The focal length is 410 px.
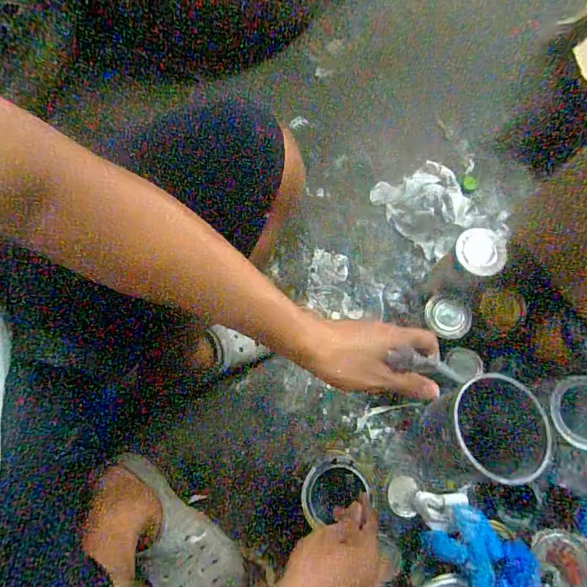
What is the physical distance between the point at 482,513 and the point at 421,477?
0.320ft

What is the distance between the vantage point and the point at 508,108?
0.78 m

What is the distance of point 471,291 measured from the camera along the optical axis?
662 mm

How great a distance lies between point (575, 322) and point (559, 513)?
287 millimetres

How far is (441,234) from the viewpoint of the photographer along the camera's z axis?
79.0cm

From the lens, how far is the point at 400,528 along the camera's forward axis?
613 millimetres

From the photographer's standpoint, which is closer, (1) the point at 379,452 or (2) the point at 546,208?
(2) the point at 546,208

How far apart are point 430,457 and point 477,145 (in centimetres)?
60.9

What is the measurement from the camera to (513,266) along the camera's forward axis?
0.64 meters

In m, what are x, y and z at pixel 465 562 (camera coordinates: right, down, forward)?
(0.240, 0.376, 0.563)

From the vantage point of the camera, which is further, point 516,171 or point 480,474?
point 516,171

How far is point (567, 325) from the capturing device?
618mm

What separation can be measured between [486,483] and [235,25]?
66.4cm

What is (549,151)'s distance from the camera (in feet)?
2.53

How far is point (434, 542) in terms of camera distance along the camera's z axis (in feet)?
1.93

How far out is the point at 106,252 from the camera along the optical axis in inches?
13.18

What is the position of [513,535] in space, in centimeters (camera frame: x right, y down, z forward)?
(31.7, 34.7, 57.6)

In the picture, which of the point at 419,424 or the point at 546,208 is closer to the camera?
the point at 546,208

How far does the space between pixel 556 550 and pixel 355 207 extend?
0.66 metres

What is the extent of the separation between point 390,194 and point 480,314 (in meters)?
0.31

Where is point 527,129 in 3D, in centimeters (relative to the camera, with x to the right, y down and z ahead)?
(45.0, -31.6, 77.8)
